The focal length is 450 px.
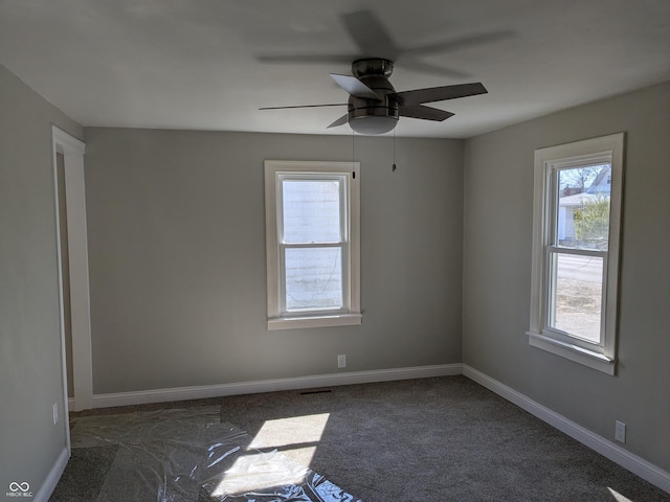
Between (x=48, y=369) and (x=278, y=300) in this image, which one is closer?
(x=48, y=369)

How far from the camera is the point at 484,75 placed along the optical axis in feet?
8.16

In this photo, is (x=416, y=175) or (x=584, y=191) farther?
(x=416, y=175)

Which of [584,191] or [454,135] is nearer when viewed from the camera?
[584,191]

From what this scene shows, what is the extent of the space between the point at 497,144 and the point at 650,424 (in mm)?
2455

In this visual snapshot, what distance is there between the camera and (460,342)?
478cm

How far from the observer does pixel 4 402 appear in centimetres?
215

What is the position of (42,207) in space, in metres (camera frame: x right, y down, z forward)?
(-1.74, -0.26, 2.69)

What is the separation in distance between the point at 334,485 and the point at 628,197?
2.56 metres

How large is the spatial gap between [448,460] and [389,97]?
2370 mm

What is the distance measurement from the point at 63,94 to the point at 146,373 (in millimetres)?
2408

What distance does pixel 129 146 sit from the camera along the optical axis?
12.7 ft

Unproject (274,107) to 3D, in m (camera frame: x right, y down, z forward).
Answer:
(-0.42, -1.00, 3.15)

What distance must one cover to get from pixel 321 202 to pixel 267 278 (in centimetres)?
90

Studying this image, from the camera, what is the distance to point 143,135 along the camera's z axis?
390 cm

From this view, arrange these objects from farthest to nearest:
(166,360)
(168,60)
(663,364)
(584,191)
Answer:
(166,360)
(584,191)
(663,364)
(168,60)

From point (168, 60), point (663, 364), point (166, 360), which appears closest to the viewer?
point (168, 60)

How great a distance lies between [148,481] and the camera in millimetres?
2807

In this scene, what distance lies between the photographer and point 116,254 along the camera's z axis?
392 cm

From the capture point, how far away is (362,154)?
4.40 metres

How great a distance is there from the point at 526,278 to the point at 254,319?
7.95 ft

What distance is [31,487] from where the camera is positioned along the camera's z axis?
2.43m

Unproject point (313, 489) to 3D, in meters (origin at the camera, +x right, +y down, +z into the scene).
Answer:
(-0.13, 1.43, 2.71)
